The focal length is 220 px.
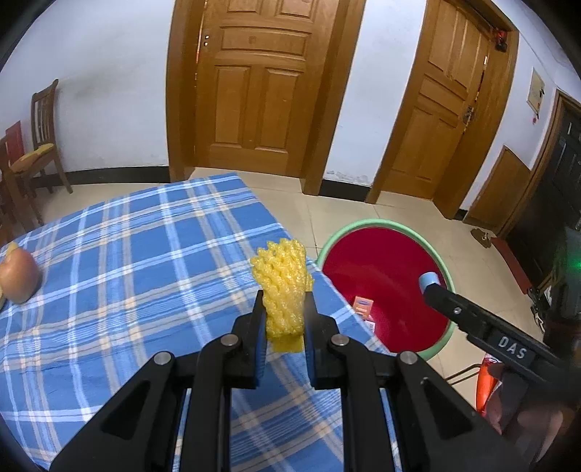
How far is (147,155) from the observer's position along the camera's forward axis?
1146mm

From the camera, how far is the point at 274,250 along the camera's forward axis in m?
0.131

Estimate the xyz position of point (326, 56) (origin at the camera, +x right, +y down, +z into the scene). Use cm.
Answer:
(22.8, -108.3, 97.7)

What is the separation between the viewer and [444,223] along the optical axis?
1.548m

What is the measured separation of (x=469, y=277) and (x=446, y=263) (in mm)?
224

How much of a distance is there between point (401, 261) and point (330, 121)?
0.986 metres

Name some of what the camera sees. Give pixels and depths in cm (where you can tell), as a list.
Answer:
- bin [380,275]: 43.8 cm
- apple [17,273]
- yellow foam fruit net [283,282]
- blue plaid table [128,255]: 22.4 cm

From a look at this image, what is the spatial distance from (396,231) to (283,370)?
30.3 cm

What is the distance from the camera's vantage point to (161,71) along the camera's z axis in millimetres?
796

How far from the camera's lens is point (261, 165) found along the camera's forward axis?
149.7 cm

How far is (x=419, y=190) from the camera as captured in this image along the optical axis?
1.657 m

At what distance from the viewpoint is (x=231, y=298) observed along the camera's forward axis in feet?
0.703

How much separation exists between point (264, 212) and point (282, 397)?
24.9cm

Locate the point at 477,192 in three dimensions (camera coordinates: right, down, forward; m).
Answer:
(1.688, -0.425, 1.418)

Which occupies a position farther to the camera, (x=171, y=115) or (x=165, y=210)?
(x=171, y=115)

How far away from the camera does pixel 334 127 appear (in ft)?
3.661

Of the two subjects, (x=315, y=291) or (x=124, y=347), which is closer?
(x=124, y=347)

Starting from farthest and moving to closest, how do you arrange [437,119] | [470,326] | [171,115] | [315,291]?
1. [437,119]
2. [171,115]
3. [315,291]
4. [470,326]
